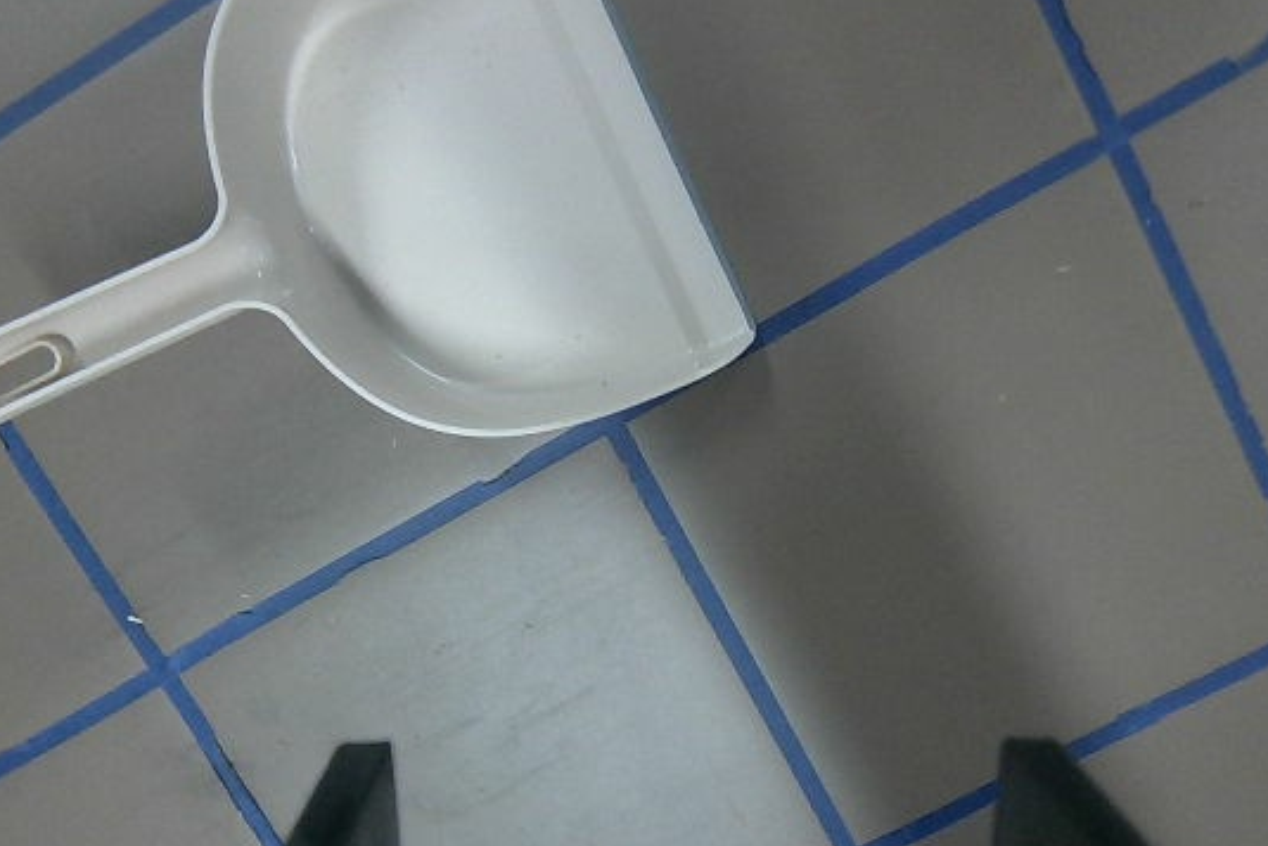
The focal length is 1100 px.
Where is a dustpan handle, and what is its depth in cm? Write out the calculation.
Position in the image: (15, 368)
Edges: (78, 293), (113, 369)
Size in the image = √((113 − 78)² + (369 − 293)²) = 84 px
True size ≈ 3.3 cm
Depth = focal length × true size ÷ size in the image = 1100 × 3.3 ÷ 84 = 43.2 cm
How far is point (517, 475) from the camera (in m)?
0.495
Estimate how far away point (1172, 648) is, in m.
0.490
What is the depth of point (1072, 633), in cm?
49.2
